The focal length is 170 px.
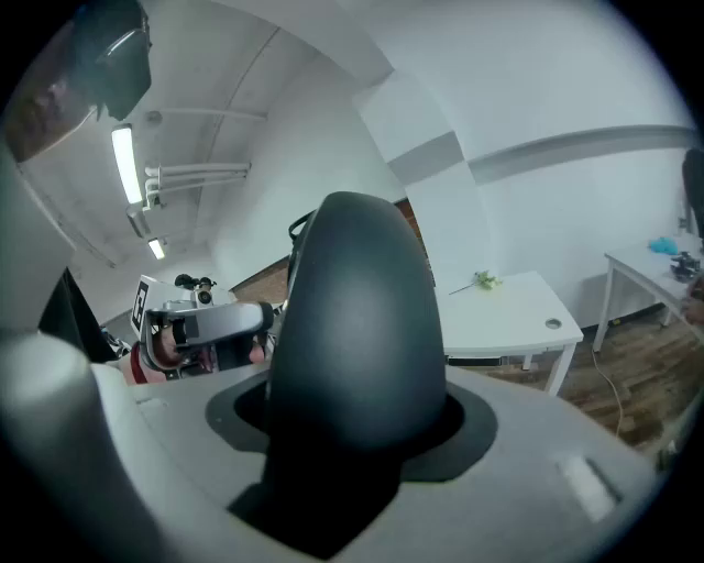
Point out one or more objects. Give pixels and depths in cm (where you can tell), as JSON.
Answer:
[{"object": "white tabletop", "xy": [507, 318]}, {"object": "dark telephone handset", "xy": [359, 309], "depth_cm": 6.6}]

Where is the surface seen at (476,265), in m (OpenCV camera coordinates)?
(0.278, -0.029, 0.320)

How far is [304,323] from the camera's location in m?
0.060

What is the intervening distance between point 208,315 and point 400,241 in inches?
6.12

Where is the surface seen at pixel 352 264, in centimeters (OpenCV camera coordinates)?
(0.0, -0.6, 7.3)

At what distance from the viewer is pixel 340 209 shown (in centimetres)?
8.4

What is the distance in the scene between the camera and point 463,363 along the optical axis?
357 mm

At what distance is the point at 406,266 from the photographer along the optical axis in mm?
79

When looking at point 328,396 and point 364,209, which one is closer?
point 328,396

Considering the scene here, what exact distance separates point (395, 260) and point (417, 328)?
0.033m

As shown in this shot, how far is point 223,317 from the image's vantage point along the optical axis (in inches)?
4.52

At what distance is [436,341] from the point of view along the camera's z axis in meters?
0.071

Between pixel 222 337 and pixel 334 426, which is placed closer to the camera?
pixel 334 426

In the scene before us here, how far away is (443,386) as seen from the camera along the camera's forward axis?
2.55 inches

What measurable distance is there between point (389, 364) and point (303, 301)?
0.043 m

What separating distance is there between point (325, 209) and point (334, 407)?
9.2cm

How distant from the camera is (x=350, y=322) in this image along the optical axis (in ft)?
0.209
